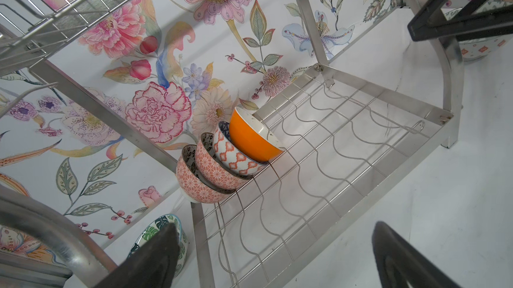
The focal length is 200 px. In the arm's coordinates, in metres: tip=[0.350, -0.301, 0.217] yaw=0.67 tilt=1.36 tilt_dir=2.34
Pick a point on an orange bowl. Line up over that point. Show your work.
Orange bowl: at (253, 136)
Where the gripper would land: below the image
Gap right in the image: about -0.081 m
Gap up in the image: about 0.181 m
Image right, in the arm's axes = (cos(yaw), sin(yaw)) = (cos(0.67), sin(0.67)) = (0.784, 0.621)
Image up, in the arm's axes = (-sin(yaw), cos(yaw)) = (-0.621, 0.784)
Move = gap right * image right + gap up * image up = -0.081 * (0.784, 0.621) + 0.181 * (-0.621, 0.784) = (-0.176, 0.092) m
New position = tip + move = (0.350, -0.301) + (-0.176, 0.092) = (0.174, -0.209) m
Distance to move = sqrt((-0.176)^2 + 0.092^2) = 0.199 m
Lined up to begin with (within 0.02 m)? 0.199 >= 0.02, so no
